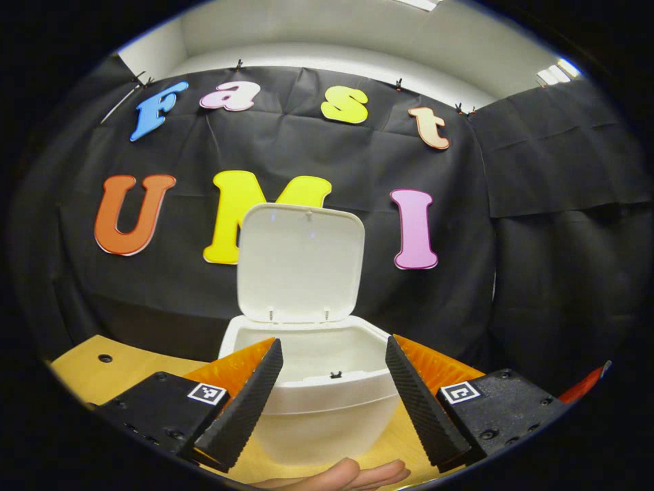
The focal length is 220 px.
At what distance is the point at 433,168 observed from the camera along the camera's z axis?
71.8 centimetres

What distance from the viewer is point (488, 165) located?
0.678m

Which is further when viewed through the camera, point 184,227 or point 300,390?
point 184,227

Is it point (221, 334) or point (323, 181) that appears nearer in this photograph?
point (221, 334)

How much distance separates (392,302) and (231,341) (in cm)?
57.1

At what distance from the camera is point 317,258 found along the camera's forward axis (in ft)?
1.071

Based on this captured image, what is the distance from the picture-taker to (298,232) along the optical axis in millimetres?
315

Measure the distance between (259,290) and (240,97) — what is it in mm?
779

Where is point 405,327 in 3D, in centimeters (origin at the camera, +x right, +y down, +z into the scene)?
(26.6, 31.8, 66.0)

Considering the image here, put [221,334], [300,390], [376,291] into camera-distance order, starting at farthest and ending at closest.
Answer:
[376,291]
[221,334]
[300,390]

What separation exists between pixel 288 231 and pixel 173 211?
0.431m

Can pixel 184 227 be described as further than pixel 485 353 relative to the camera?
No

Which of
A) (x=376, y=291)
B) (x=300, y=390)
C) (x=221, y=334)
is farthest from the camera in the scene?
(x=376, y=291)

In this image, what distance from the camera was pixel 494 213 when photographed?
649mm

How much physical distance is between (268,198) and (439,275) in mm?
620

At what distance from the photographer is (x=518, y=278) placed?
0.569 meters

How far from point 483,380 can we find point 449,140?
100.1cm

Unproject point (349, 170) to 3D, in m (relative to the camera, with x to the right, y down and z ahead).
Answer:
(0.071, -0.285, 0.682)

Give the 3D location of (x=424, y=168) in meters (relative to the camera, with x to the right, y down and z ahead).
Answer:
(0.367, -0.339, 0.723)

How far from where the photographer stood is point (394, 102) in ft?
2.485

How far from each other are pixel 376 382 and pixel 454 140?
100.7 centimetres

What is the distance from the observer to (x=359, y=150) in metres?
0.702

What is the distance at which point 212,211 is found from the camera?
0.539 m
